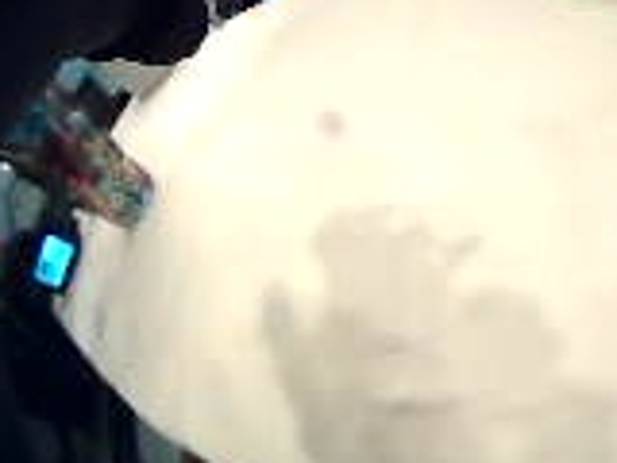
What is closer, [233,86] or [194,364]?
[194,364]

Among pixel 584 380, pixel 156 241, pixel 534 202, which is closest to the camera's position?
pixel 584 380

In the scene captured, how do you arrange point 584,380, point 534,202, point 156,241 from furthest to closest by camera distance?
point 156,241, point 534,202, point 584,380

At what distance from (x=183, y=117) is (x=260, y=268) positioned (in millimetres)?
289

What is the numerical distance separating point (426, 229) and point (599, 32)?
0.734ft

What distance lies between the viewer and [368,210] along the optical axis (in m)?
0.19

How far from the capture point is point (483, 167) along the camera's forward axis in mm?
154

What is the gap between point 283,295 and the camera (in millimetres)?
206

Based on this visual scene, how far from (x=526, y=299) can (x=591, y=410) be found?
0.07 m

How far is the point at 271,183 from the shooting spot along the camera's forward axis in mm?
249

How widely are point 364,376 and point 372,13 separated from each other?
1.136 feet

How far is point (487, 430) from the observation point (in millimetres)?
116

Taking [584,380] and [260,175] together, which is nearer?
[584,380]

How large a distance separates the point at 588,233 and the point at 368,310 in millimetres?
131

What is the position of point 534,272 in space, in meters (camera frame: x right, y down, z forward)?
(0.112, 0.025, 0.123)

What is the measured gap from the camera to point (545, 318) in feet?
0.37

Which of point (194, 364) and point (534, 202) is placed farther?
point (194, 364)

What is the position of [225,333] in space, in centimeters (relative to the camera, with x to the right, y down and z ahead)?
(-6.4, 7.4, 22.5)

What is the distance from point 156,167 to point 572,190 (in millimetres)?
445

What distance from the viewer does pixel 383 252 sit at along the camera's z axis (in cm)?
17.5

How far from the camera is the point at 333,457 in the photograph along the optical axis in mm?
154

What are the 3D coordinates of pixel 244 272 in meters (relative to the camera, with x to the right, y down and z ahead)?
(-0.048, 0.030, 0.233)

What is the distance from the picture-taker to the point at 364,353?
0.16m
